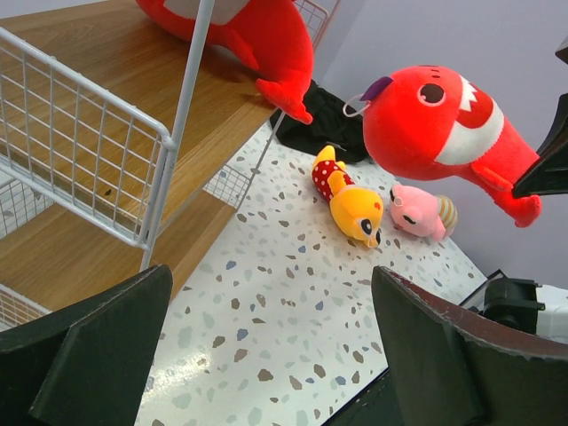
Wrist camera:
Prompt: Tell me how far into the scene the point at (197, 307) sits, measured from the camera.
Response: Approx. 43.3 centimeters

Prompt: Going by depth from the camera, is the point at (505, 280) the nearer one relative to the point at (185, 114)?
Response: No

Prompt: Say how much deeper the point at (242, 94) sits than the point at (485, 355).
Response: Approx. 24.5 centimeters

Prompt: From where this photo was taken, how far away is the point at (285, 338)?
Response: Approx. 45.8 centimeters

Prompt: camera to the point at (240, 106) distance pls
Response: Approx. 29.5 centimeters

